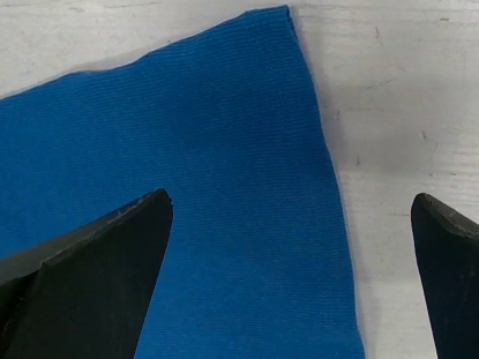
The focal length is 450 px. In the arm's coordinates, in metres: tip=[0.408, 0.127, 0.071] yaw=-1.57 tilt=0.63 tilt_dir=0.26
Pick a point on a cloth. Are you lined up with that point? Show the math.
Cloth: pixel (251, 341)
Where the gripper would land, going straight down: (316, 158)
Offset right in the image ≈ -0.034 m
Offset up in the image ≈ -0.104 m
Image right, in the arm's axes = (cos(yaw), sin(yaw)) = (cos(-1.57), sin(-1.57)) = (0.001, -1.000)
Image up, in the arm's axes = (-sin(yaw), cos(yaw)) = (1.000, 0.001)
Move = offset right × image right + offset up × image up = -0.034 × (0.001, -1.000) + (-0.104) × (1.000, 0.001) = (-0.104, 0.034) m
New position = tip + move = (0.408, 0.127) + (-0.104, 0.034) = (0.304, 0.161) m
Distance to move = √((-0.104)² + 0.034²) = 0.109 m
Lined up (within 0.02 m)? 0.109 ≥ 0.02, so no
